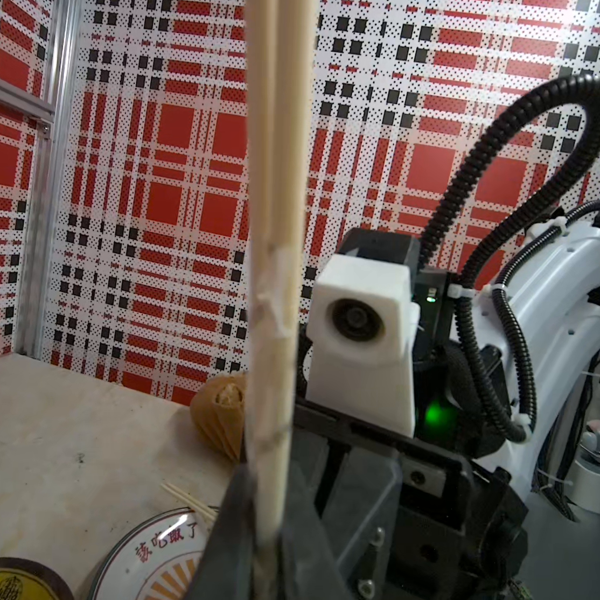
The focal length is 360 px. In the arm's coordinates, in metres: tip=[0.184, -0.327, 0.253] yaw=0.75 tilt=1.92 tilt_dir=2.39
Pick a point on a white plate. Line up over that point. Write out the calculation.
White plate: pixel (144, 574)
Going straight down, the gripper lands: below the image
Error right in the image ≈ -0.060 m
Error up in the image ≈ 0.209 m
Image right, in the arm's axes = (cos(yaw), sin(yaw)) = (cos(0.75), sin(0.75)) = (0.732, 0.682)
Image up, in the arm's axes = (-sin(yaw), cos(yaw)) = (-0.682, 0.732)
Move = error right · image right + error up · image up = -0.060 · (0.732, 0.682) + 0.209 · (-0.682, 0.732) = (-0.186, 0.112) m
Target = tip + move = (0.184, -0.327) + (-0.186, 0.112) = (-0.002, -0.215) m
Length of the move = √((-0.186)² + 0.112²) = 0.217 m
Lined up before moving (within 0.02 m)? 0.217 ≥ 0.02, so no
